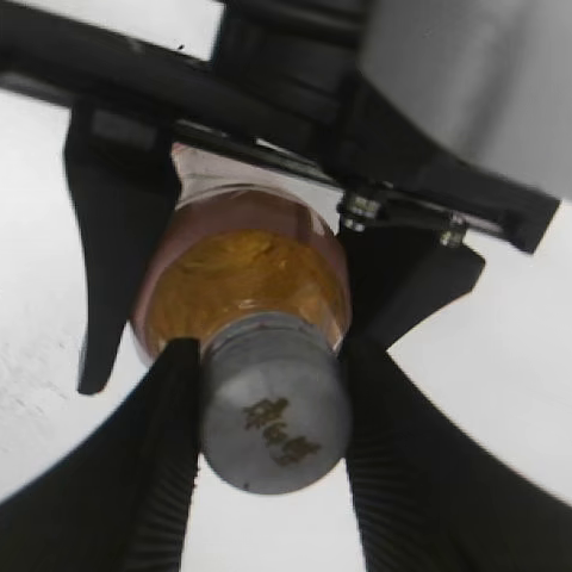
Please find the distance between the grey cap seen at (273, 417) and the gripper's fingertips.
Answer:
Around 2.2 cm to the grey cap seen at (273, 417).
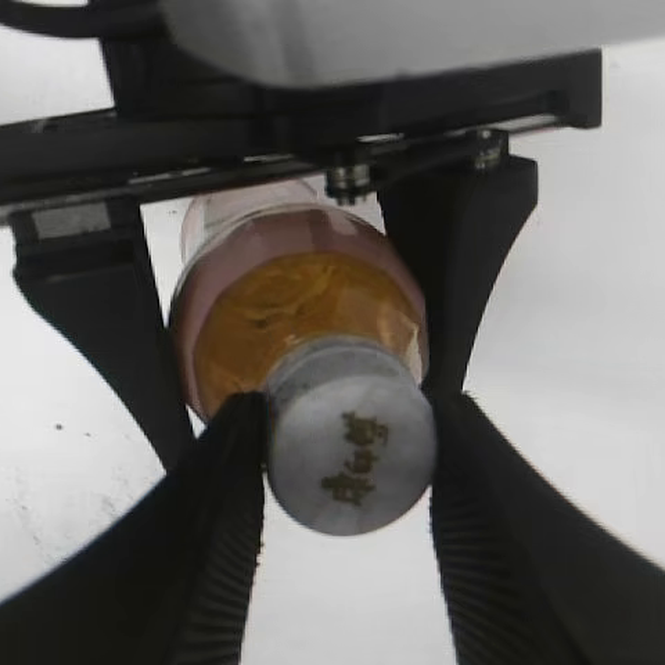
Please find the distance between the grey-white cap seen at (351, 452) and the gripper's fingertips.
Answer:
Around 1.7 cm to the grey-white cap seen at (351, 452).
